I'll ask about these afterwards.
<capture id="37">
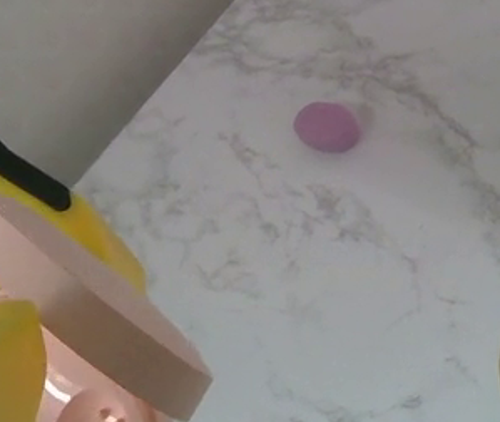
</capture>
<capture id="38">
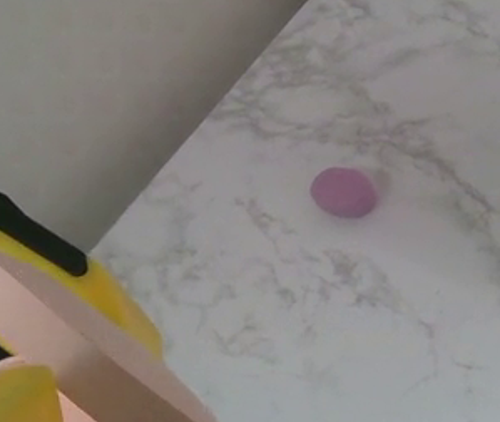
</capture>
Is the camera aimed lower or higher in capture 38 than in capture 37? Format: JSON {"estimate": "higher"}
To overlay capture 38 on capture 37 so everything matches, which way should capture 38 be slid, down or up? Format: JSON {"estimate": "up"}
